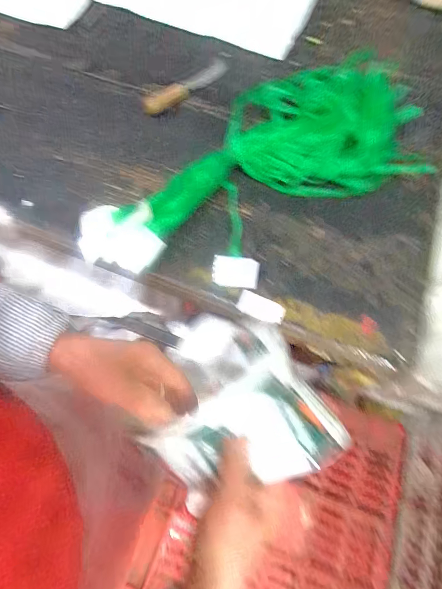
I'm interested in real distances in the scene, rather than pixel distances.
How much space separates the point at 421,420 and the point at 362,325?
0.31 m

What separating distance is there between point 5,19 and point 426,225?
0.94 meters

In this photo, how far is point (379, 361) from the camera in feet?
1.49

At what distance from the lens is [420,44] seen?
0.74 m

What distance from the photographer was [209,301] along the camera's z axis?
1.559 ft

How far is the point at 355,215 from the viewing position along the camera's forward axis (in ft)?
1.74

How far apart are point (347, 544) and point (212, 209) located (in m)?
0.60

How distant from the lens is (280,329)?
0.46 m

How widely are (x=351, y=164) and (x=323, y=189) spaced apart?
6.4 centimetres

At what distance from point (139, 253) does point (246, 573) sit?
56.0 centimetres

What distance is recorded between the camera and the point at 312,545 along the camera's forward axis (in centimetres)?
54.0

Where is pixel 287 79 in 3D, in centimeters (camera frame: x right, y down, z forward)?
(12.8, -41.5, 61.0)

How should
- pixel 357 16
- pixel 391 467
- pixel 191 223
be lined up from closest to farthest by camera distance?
1. pixel 191 223
2. pixel 391 467
3. pixel 357 16

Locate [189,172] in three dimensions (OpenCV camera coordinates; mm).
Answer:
(-51, -200, 515)

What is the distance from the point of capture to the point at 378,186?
21.16 inches

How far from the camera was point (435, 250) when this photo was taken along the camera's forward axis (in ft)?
1.62

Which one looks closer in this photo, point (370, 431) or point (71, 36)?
point (370, 431)

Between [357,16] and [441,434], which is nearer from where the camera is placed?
[441,434]

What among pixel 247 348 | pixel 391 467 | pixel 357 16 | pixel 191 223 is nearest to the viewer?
pixel 247 348

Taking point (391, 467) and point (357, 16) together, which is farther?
point (357, 16)

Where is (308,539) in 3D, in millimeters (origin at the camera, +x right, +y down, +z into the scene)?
(151, 422, 545)

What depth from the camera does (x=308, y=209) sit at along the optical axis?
1.753 ft

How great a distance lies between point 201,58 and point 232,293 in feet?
1.71
